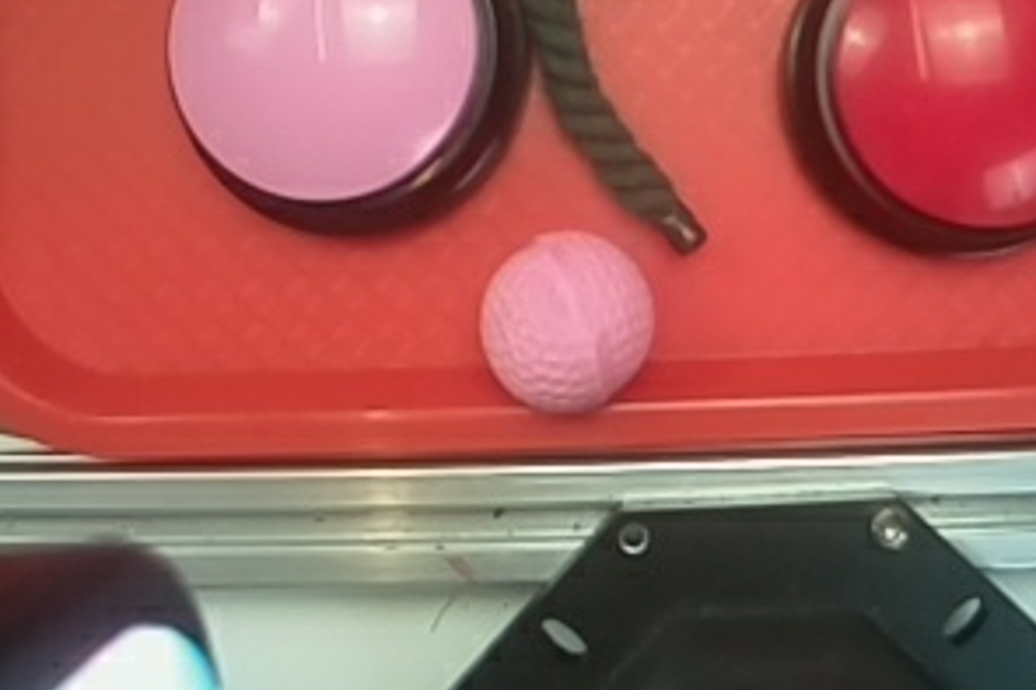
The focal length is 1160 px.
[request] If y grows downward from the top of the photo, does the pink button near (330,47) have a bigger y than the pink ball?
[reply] no
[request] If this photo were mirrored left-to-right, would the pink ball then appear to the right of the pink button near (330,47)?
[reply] no
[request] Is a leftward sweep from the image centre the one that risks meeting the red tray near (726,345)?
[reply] no
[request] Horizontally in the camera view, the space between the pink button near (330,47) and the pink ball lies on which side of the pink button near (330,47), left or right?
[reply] right
